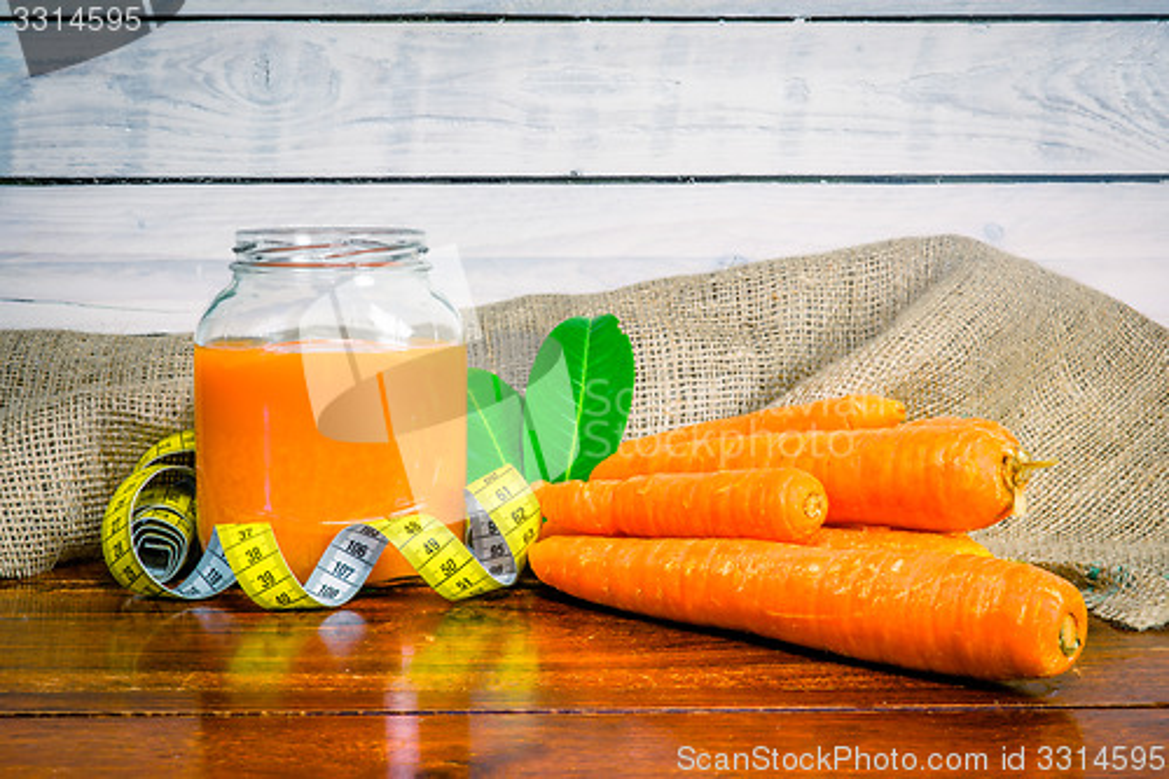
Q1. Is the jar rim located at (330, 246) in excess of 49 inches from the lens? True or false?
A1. false

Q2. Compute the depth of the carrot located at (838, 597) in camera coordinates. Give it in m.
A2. around 0.607 meters

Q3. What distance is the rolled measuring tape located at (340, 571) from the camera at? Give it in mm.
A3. around 684 millimeters

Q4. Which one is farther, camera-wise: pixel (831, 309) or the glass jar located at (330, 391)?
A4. pixel (831, 309)

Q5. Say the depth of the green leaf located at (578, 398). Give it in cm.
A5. around 75.9 centimeters

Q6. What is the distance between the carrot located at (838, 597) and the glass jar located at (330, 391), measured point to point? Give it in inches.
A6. around 8.1 inches

